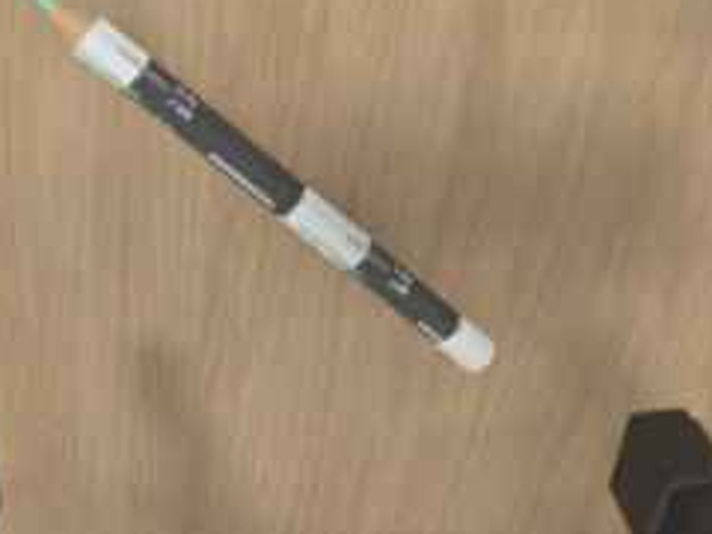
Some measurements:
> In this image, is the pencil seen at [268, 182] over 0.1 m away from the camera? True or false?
True
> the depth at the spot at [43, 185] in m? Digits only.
0.205
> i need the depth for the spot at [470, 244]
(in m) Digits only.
0.226
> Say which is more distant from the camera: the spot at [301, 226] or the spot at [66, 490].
spot at [66, 490]
